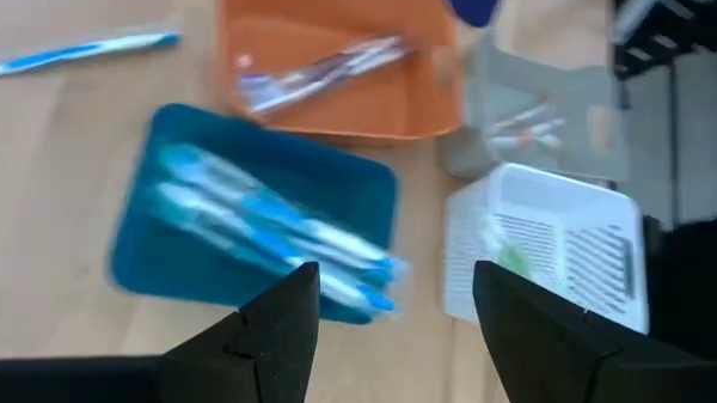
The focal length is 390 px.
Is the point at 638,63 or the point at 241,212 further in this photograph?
the point at 638,63

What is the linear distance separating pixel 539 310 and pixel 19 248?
33.0 centimetres

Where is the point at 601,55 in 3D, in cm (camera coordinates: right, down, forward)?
(36.7, -22.0, 58.1)

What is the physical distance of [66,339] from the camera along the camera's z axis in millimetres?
265

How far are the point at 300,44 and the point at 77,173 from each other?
8.62 inches

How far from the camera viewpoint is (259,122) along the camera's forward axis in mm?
267

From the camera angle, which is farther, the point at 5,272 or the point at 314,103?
the point at 314,103

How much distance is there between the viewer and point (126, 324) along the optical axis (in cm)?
28.1

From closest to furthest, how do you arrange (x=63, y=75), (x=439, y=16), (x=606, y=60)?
1. (x=63, y=75)
2. (x=439, y=16)
3. (x=606, y=60)

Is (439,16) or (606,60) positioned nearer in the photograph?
(439,16)

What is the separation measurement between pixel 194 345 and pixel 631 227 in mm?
449

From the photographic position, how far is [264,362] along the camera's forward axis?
0.206 ft

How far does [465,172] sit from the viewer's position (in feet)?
1.273

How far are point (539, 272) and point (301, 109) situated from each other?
0.301m

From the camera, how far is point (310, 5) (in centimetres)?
35.0

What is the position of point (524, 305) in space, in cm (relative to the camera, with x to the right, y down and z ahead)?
(3.4, 2.1, 7.9)

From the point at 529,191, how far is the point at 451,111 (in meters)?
0.128

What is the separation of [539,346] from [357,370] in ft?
0.983

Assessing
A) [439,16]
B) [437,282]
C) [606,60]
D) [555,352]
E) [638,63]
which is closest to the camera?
[555,352]

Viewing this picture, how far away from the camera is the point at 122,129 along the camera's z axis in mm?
304

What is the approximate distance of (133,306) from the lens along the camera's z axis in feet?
0.935

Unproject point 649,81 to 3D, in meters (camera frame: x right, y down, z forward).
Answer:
(1.416, -0.582, 1.868)

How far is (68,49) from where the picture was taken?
0.295m
